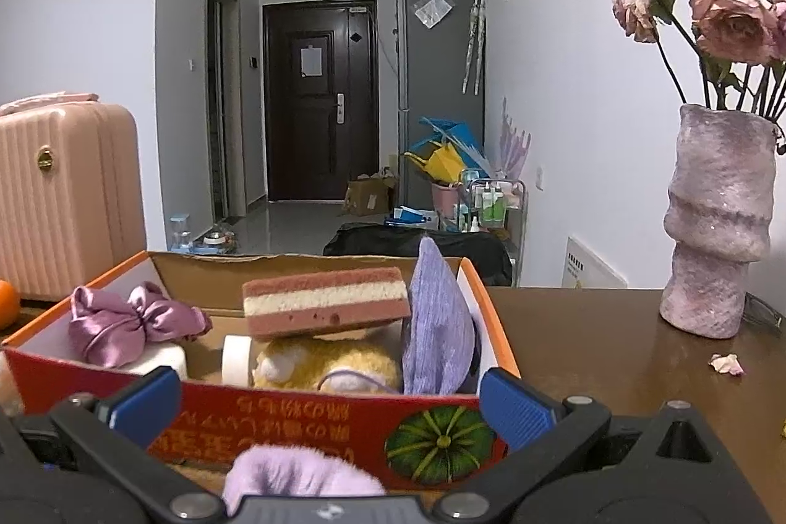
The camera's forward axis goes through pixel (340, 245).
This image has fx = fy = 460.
Operator: Roughly where is the purple vase relative to the camera, in cm? Use x forward, y left, z up for the axes and give x, y, z.
Robot: (32.5, -37.8, 6.9)
Operator: I need the 3D location of the pink layered sponge in the camera's coordinate frame (x forward, y left, z up). What is it in cm?
Robot: (27.6, -2.1, -2.1)
Operator: I need the 3D location of the purple satin bow in the camera's coordinate frame (x forward, y left, z up). What is it in cm?
Robot: (30.8, 16.1, -5.0)
